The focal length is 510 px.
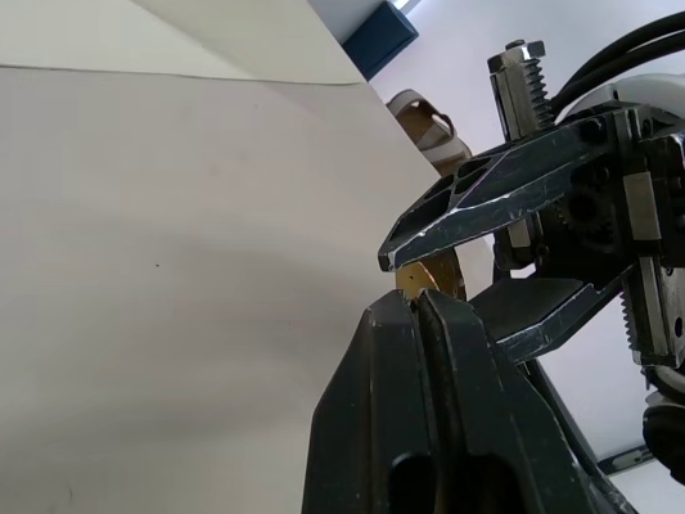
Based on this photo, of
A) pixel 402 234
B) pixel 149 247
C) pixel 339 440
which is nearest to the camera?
pixel 339 440

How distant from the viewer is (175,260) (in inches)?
10.33

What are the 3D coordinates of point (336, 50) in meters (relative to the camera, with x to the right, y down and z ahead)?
(-0.008, -0.275, 0.685)

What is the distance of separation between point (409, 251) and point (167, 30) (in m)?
0.365

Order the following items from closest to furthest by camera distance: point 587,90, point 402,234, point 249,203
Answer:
point 402,234, point 587,90, point 249,203

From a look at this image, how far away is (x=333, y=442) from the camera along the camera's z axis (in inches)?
2.41

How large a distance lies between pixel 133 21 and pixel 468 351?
37.8 centimetres

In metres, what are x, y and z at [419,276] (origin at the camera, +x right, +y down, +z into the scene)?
(0.017, 0.004, 0.109)

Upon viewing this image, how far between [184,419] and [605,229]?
0.176 metres

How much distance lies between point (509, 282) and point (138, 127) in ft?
0.792

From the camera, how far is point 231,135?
0.373 metres

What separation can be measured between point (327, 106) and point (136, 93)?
0.254 m

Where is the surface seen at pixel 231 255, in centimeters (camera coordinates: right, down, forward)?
(-6.4, -0.1, 29.7)

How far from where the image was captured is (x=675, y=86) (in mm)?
142

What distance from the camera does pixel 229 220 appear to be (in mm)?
313

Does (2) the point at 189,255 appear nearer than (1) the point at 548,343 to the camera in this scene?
No

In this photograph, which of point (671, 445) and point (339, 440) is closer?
point (339, 440)

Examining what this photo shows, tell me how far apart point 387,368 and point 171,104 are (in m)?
0.317

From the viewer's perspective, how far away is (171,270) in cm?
25.7

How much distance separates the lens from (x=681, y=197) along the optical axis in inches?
4.73

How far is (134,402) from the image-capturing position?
202mm

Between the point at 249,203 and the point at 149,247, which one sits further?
the point at 249,203

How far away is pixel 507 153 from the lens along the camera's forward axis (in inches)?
4.43
